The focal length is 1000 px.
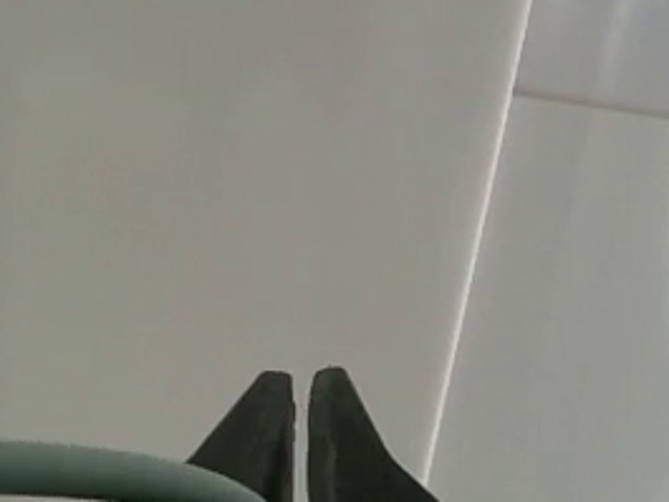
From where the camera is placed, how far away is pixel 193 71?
0.49m

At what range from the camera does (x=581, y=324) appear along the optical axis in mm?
550

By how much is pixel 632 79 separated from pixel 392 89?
11.9 cm

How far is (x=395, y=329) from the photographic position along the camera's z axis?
21.65 inches

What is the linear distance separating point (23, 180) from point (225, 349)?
0.463 ft

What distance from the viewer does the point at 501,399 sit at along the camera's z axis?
1.870 ft

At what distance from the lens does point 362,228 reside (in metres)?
0.53

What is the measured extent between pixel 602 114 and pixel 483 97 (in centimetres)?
6.2

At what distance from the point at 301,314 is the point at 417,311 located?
63 millimetres

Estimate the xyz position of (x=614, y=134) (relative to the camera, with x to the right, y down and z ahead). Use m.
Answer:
(0.143, -0.059, 0.508)

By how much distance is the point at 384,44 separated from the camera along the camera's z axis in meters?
0.49

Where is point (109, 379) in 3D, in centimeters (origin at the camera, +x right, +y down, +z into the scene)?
(-12.6, 7.3, 56.2)

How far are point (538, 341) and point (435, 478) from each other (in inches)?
4.21

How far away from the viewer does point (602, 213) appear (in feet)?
1.72

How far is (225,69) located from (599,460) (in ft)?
1.03

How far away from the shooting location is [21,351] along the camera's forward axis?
1.823 feet

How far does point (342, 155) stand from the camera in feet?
1.67

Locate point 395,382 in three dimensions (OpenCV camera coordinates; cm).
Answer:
(3.4, 7.4, 56.4)
